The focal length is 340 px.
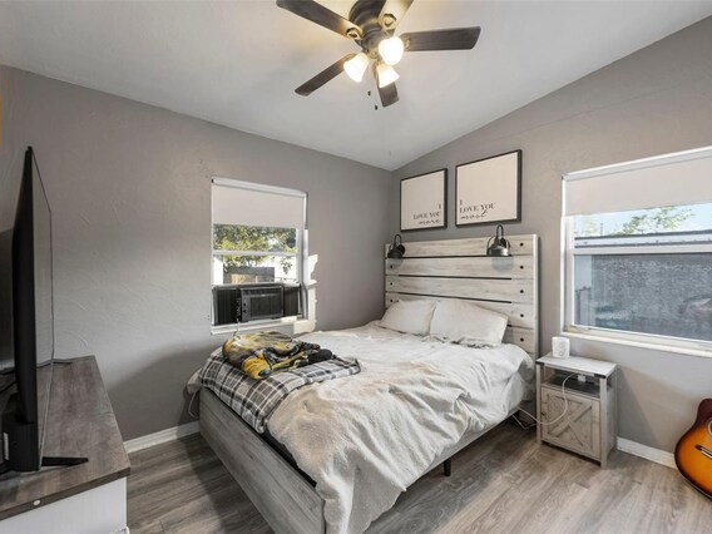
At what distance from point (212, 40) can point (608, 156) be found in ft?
9.09

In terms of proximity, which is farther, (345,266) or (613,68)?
(345,266)

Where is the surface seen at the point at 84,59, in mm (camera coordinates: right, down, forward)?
(-1606, -1226, 1952)

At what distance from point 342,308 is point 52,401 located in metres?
2.46

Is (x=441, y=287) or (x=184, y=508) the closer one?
(x=184, y=508)

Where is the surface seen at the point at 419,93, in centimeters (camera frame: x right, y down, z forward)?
(49, -135, 263)

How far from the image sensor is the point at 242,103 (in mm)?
2499

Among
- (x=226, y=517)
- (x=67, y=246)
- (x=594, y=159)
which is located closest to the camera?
(x=226, y=517)

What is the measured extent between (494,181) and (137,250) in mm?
2989

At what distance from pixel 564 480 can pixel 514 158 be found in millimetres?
2415

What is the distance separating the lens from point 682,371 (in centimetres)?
220

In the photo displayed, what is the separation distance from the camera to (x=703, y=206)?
87.1 inches

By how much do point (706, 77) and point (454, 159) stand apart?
1740 mm

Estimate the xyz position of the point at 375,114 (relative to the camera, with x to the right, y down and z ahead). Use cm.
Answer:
(16, -130, 286)

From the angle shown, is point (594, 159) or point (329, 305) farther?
point (329, 305)

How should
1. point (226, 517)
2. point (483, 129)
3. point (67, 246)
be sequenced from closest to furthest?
1. point (226, 517)
2. point (67, 246)
3. point (483, 129)

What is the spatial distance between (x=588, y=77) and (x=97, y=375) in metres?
3.79

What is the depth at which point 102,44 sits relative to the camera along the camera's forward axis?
1.87 metres

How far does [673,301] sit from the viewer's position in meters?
2.33

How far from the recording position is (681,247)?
2.28 m

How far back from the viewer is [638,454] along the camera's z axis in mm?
2339

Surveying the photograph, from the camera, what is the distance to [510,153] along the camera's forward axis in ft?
9.76

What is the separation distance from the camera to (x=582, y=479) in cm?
210
